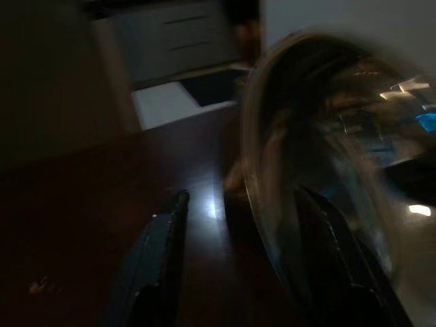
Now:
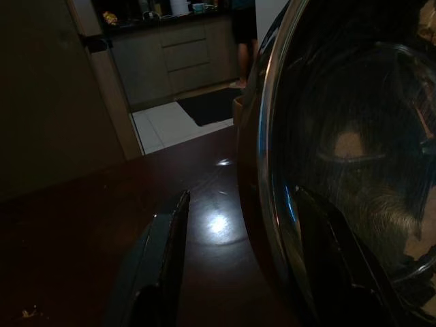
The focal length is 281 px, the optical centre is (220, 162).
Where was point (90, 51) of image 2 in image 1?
[89, 18]
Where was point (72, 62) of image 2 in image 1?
[72, 31]
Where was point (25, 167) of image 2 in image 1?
[24, 142]
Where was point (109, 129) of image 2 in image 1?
[111, 104]
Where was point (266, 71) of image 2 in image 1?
moved
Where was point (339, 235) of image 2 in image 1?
on the gripper
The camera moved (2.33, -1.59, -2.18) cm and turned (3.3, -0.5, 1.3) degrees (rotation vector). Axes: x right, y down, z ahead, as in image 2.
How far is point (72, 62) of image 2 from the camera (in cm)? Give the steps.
Same point in image 1: (72, 31)
Lens distortion: small
Corrected for the turn = (72, 31) rotated by (-3.3, 0.5, -1.3) degrees = (76, 54)
Parallax in y = 54 − 62 = -8 px, too small to triangulate
Depth by eye ≈ 82.2 cm
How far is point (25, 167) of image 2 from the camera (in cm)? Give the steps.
Same point in image 1: (24, 142)
Lens distortion: small
Corrected for the turn = (24, 142) rotated by (-3.3, 0.5, -1.3) degrees = (28, 163)
Parallax in y = 163 − 167 = -4 px, too small to triangulate
Depth by eye ≈ 86.6 cm
